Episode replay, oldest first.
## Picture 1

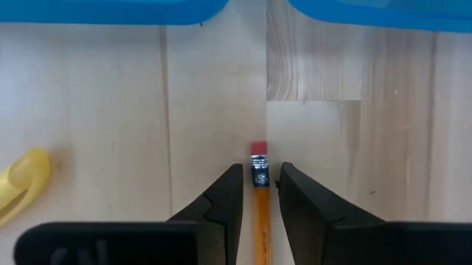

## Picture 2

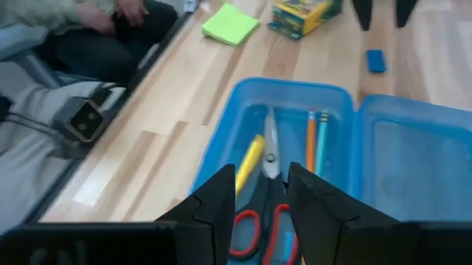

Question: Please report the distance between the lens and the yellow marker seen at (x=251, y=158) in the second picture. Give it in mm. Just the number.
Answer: 264

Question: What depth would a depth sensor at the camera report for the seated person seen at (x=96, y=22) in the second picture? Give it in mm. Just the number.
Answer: 954

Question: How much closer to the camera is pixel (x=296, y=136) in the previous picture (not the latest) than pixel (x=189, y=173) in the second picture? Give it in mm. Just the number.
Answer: 170

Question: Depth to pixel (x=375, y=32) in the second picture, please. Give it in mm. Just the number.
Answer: 378

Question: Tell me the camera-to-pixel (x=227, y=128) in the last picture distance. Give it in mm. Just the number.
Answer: 283

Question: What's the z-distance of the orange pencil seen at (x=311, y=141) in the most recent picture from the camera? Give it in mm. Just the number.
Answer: 270

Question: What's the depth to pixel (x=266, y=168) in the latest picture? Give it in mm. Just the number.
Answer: 257

